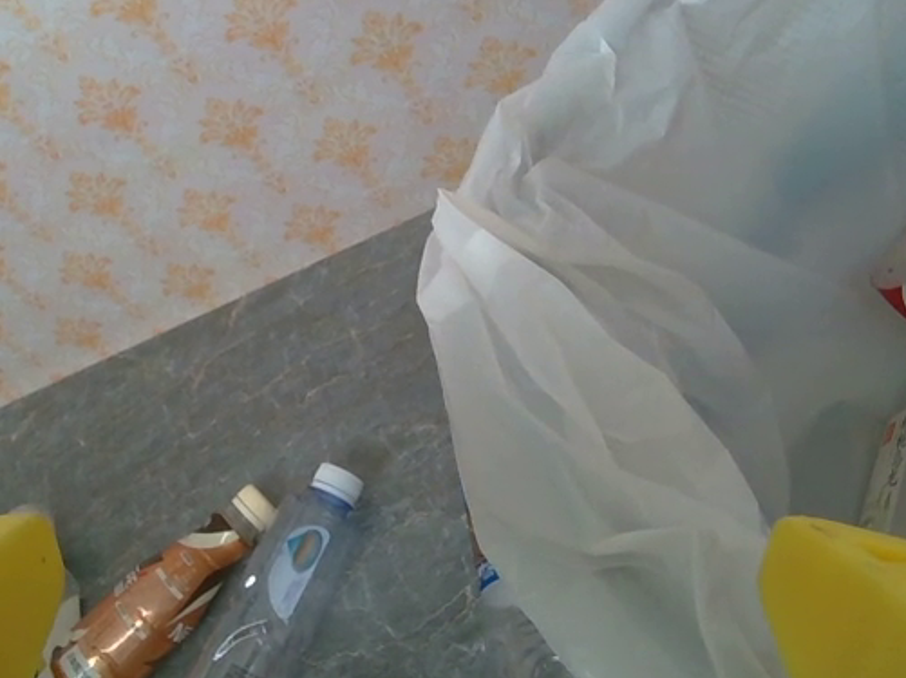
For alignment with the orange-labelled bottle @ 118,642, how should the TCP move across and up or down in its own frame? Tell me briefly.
Approximately 184 mm left and 326 mm down.
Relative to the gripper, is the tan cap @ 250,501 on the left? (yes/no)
Yes.
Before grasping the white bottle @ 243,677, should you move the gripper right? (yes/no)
No.
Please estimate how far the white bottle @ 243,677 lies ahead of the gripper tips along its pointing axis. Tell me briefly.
Estimated 189 mm.
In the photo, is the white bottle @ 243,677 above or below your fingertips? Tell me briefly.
The white bottle @ 243,677 appears below the fingertips in the photo.
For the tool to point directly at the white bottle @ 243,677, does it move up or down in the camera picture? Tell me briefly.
Down in the wrist-cam view.
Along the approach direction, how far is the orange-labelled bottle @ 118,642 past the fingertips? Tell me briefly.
Around 230 mm forward.
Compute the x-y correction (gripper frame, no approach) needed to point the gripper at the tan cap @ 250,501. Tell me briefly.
It's 111 mm left and 281 mm down.
